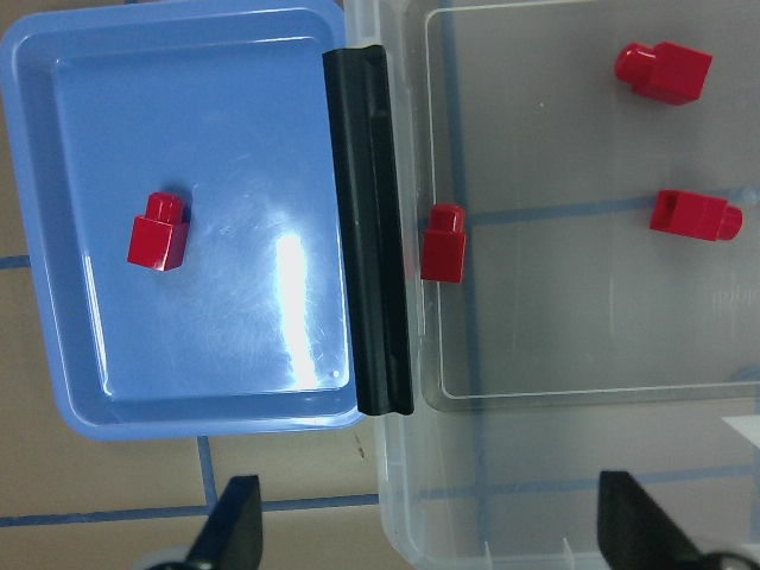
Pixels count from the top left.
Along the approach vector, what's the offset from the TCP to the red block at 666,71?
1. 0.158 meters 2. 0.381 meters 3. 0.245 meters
3.
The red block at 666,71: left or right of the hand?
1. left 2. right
2.
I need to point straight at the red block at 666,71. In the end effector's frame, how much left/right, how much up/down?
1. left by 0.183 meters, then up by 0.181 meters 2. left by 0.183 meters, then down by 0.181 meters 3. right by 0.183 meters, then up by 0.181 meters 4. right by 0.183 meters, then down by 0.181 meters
3.
